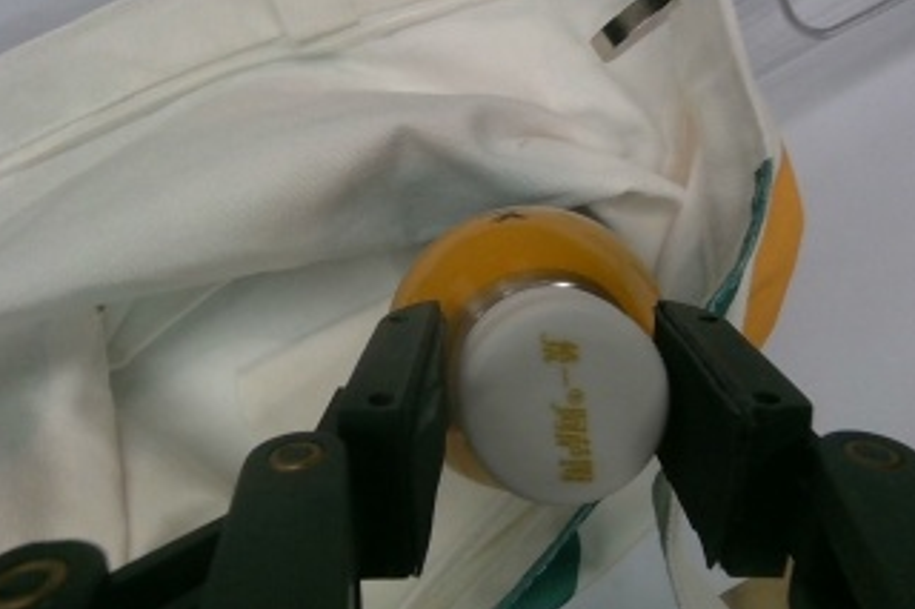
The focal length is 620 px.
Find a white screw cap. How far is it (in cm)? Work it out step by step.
Position in the image: (561, 390)
Edges: (563, 287), (563, 501)
Apparent span = 501 - 287 = 214 px
Real span: about 3.1 cm
Depth = focal length * real span / apparent span = 620 * 3.1 / 214 = 9.0 cm
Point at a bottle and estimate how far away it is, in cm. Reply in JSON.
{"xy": [584, 433], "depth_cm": 8.9}
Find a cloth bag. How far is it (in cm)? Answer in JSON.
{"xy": [175, 187], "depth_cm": 15.1}
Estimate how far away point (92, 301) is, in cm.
16.0
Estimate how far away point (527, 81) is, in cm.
19.0
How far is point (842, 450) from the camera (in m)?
0.069
